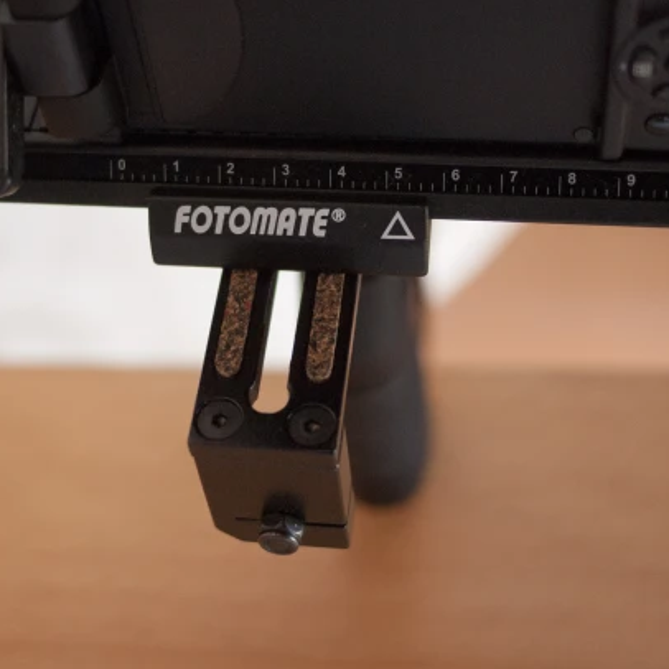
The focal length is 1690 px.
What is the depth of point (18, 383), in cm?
37.9
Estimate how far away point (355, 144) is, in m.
0.298
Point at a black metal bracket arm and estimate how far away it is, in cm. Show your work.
Location: (292, 442)
Edges: (276, 274), (276, 551)
Size in the image = 551 - 274 = 277 px
Real size: about 4.7 cm
Depth = focal length * real size / size in the image = 1690 * 4.7 / 277 = 28.7 cm
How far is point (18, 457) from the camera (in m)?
0.365
